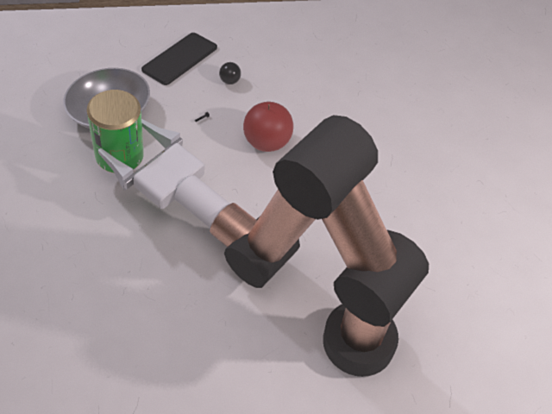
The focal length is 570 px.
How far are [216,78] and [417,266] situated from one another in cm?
59.8

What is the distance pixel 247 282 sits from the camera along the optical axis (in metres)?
0.77

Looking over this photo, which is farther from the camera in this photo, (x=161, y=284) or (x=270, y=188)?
(x=270, y=188)

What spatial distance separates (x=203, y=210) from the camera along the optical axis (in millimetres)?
762

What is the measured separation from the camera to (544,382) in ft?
2.37

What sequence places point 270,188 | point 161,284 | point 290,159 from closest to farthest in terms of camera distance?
1. point 290,159
2. point 161,284
3. point 270,188

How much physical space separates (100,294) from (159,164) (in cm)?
19.7

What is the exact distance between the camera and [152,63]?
3.457 ft

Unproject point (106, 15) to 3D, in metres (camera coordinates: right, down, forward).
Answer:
(-0.347, -0.393, 1.154)

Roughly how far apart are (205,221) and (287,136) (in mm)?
219

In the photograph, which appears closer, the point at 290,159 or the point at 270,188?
the point at 290,159

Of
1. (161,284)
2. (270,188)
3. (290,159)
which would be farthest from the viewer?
(270,188)

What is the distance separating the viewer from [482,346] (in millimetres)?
749

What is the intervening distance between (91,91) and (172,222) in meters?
0.32

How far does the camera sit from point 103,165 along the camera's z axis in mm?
842

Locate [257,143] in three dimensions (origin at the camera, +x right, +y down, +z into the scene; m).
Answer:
(-0.029, -0.100, 0.900)

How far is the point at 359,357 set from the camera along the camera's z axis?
69.6cm

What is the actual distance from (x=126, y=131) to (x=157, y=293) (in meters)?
0.23

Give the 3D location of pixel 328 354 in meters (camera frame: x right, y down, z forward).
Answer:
(0.065, 0.184, 0.722)

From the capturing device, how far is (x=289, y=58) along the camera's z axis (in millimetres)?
1084

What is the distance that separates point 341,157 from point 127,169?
370 millimetres

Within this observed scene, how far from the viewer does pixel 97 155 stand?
0.83 meters
